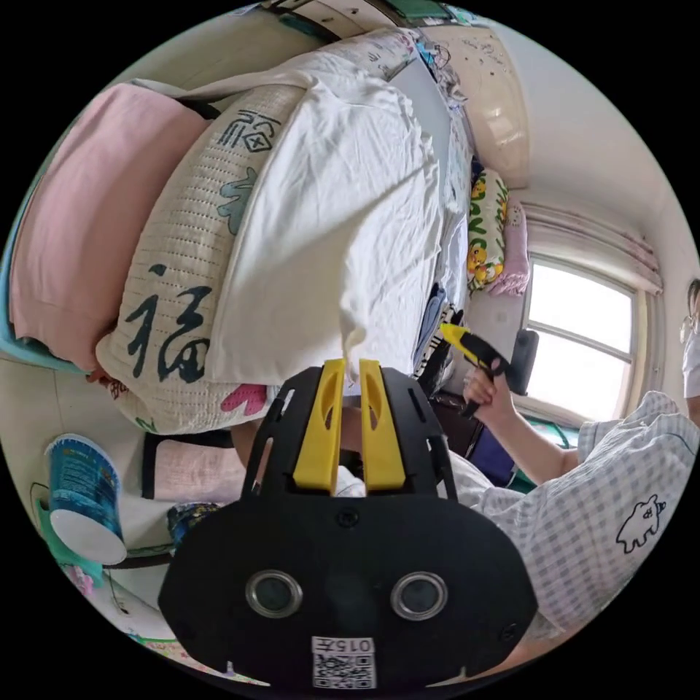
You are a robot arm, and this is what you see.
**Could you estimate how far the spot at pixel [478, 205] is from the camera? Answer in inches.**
40.9 in

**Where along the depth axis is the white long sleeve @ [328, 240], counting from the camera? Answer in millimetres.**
220 mm

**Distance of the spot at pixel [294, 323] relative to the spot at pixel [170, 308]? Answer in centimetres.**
12.3 cm

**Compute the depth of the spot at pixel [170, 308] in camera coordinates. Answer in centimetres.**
12.3 cm

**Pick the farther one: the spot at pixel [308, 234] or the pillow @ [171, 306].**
the spot at pixel [308, 234]

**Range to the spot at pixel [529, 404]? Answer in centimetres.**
124.3 cm

